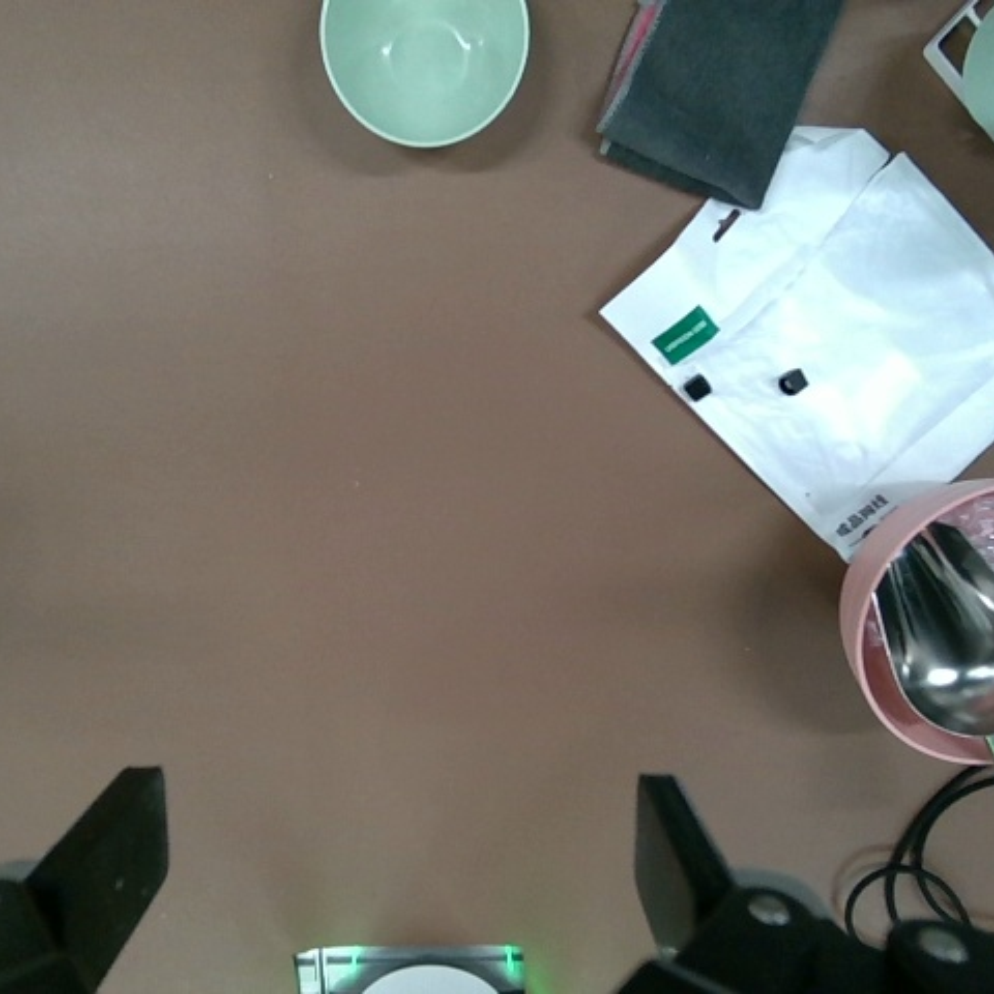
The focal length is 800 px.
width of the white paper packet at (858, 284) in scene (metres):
0.210
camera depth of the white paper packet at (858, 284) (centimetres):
53.7
